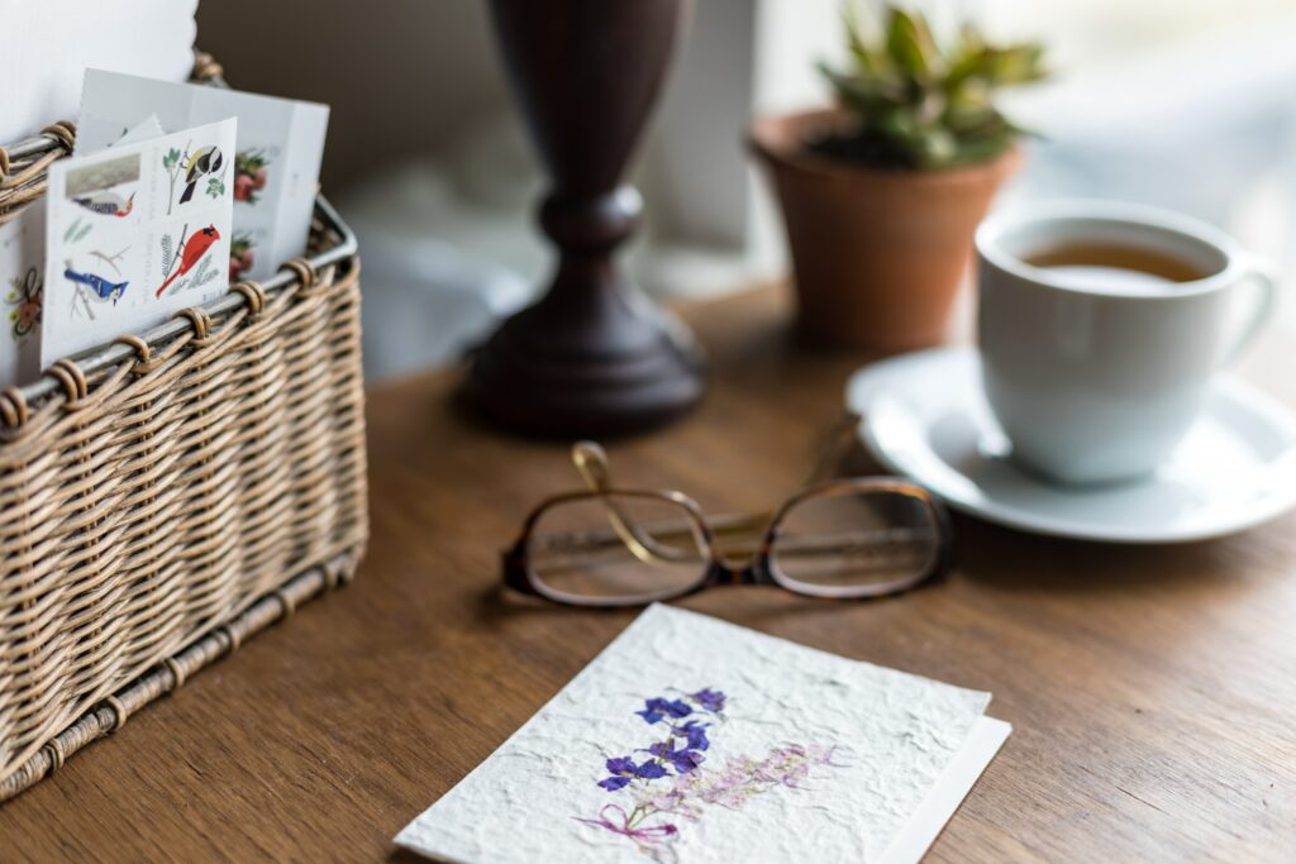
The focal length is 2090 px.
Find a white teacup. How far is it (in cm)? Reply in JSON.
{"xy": [1109, 337], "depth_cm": 65.3}
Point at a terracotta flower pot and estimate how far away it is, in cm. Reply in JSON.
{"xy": [873, 235], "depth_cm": 79.7}
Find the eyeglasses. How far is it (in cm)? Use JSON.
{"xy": [703, 545], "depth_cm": 65.7}
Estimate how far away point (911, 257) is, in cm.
80.3
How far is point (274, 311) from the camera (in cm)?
59.4
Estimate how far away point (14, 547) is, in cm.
52.8
